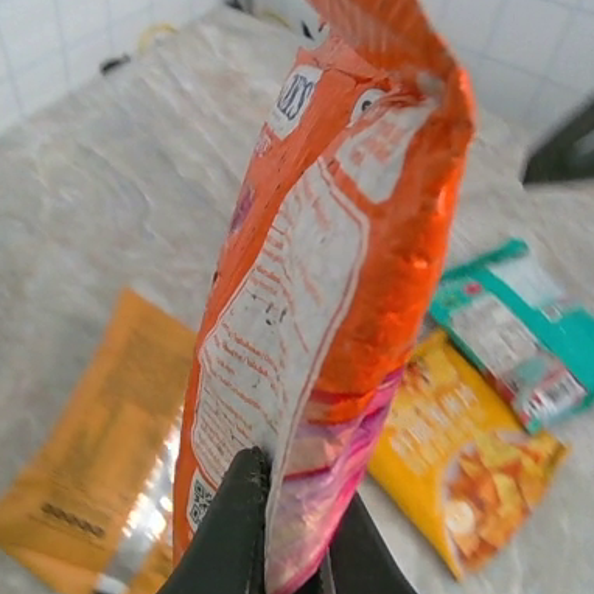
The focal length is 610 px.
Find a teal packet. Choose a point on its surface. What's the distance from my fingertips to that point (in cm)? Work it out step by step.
Where the fingertips would meet: pixel (286, 481), depth ≈ 9.6 cm
Teal packet: pixel (548, 353), depth ≈ 46.4 cm
Ahead = object depth - fingertip depth = 46.4 - 9.6 = 36.8 cm
Right of the fingertips ≈ 20.5 cm
Down from the fingertips ≈ 2.9 cm
Total distance = sqrt(ahead^2 + right^2 + down^2) = sqrt(36.8^2 + 20.5^2 + 2.9^2) = 42.2 cm
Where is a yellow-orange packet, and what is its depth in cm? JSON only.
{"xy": [454, 459], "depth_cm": 41.4}
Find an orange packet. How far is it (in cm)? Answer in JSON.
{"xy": [84, 513], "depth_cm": 32.9}
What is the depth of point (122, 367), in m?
0.368
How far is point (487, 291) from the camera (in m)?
0.498
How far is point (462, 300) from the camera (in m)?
0.491
